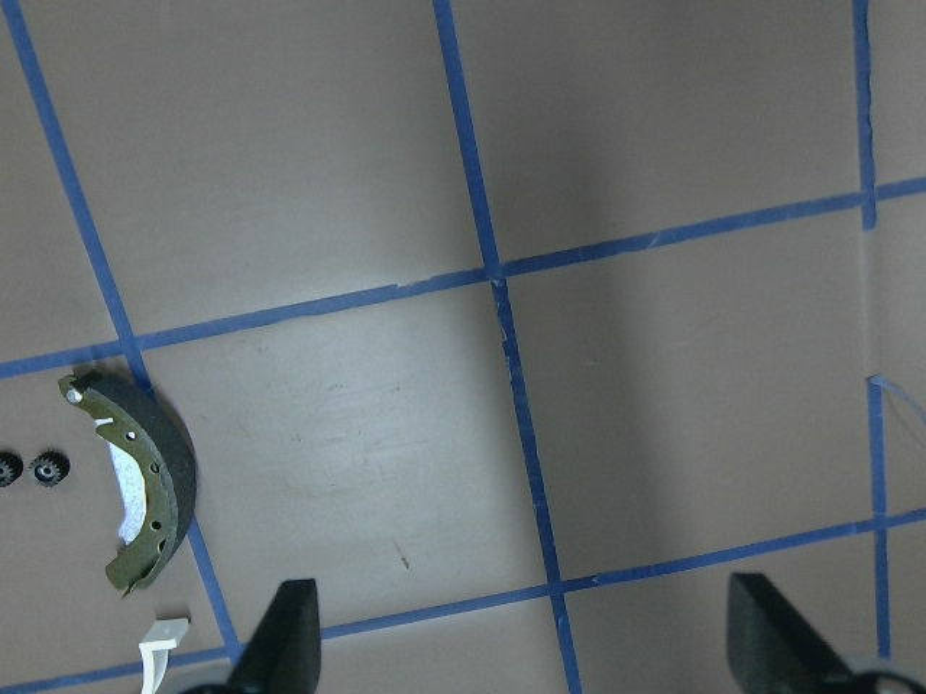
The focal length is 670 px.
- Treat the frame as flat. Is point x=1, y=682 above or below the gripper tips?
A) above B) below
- B
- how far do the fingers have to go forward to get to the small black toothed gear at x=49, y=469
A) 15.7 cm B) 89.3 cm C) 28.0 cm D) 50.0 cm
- C
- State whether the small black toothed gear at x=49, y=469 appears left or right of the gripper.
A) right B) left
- B
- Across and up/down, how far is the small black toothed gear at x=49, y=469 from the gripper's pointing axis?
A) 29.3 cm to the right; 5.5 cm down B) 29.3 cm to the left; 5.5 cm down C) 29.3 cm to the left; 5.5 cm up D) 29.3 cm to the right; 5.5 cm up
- B
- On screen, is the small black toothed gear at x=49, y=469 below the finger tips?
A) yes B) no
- B
